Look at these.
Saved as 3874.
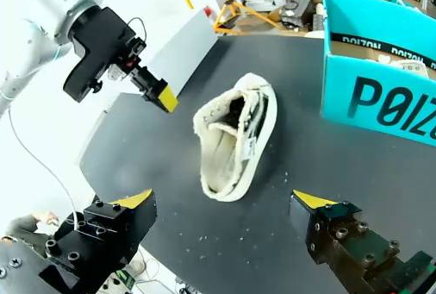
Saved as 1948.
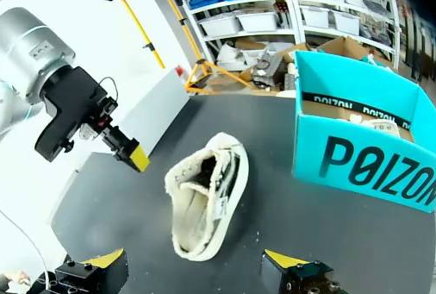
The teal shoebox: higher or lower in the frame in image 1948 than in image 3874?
lower
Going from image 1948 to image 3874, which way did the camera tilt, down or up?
down
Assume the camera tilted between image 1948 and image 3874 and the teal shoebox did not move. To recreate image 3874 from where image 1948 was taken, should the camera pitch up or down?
down
